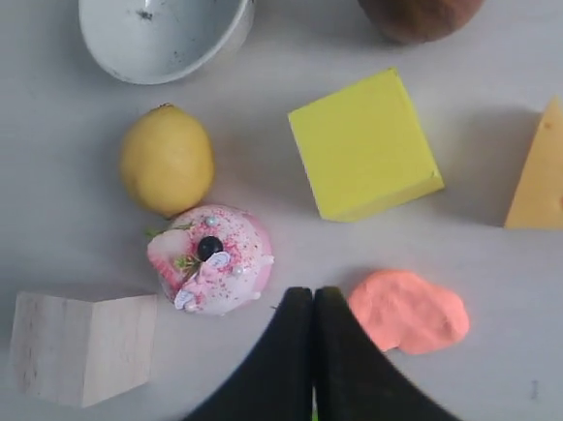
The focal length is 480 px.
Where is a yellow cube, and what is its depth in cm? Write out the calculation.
Location: (366, 156)
Edge pixels: (306, 172), (419, 127)
Size in pixels = sqrt((419 - 306)^2 + (172 - 127)^2) = 122 px
True size ≈ 6.1 cm
Distance = focal length * true size / size in pixels = 480 * 6.1 / 122 = 24.0 cm
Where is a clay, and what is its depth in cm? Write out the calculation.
Location: (410, 315)
Edge pixels: (408, 271), (408, 353)
Size in pixels = 353 - 271 = 82 px
True size ≈ 4.6 cm
Distance = focal length * true size / size in pixels = 480 * 4.6 / 82 = 26.9 cm
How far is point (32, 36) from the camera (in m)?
0.41
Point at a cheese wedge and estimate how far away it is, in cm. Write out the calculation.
Location: (560, 195)
Edge pixels: (562, 105), (562, 229)
Size in pixels = 229 - 105 = 124 px
True size ≈ 6.1 cm
Distance = focal length * true size / size in pixels = 480 * 6.1 / 124 = 23.6 cm
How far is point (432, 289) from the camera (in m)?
0.27
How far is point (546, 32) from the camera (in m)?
0.28
